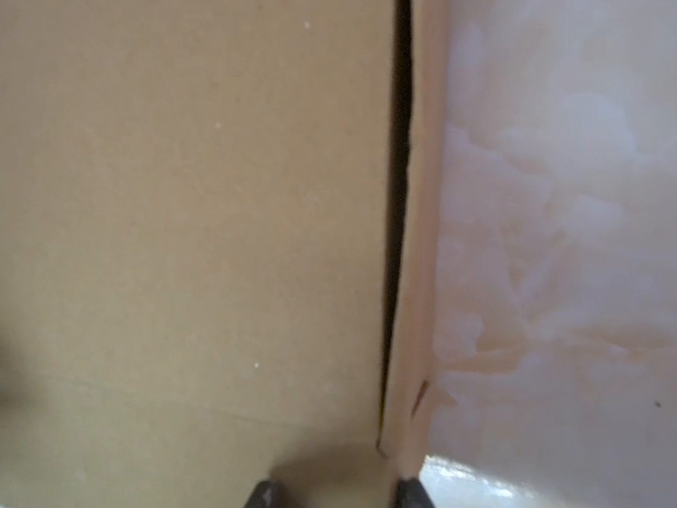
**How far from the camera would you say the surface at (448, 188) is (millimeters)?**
125 millimeters

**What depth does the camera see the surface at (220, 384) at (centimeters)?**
9.9 centimeters

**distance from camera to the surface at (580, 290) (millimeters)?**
115 millimeters

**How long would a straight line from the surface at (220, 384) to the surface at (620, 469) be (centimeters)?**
11.1 centimeters

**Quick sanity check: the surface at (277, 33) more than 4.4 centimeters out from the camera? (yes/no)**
yes

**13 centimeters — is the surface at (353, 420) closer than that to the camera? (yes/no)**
yes

